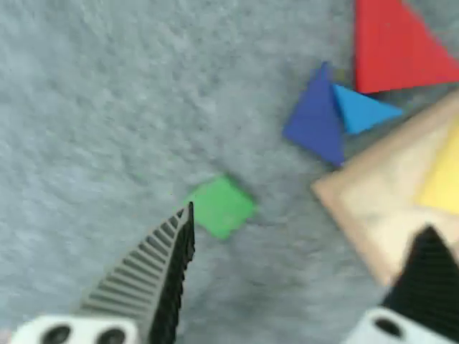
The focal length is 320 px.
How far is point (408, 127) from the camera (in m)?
0.215
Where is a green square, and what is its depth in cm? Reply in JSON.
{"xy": [221, 206], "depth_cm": 21.4}
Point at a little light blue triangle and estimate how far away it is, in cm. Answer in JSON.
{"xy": [362, 110], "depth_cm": 19.8}
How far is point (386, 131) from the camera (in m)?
0.215
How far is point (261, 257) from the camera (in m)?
0.244
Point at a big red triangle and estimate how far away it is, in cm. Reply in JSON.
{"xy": [394, 46], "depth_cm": 18.6}
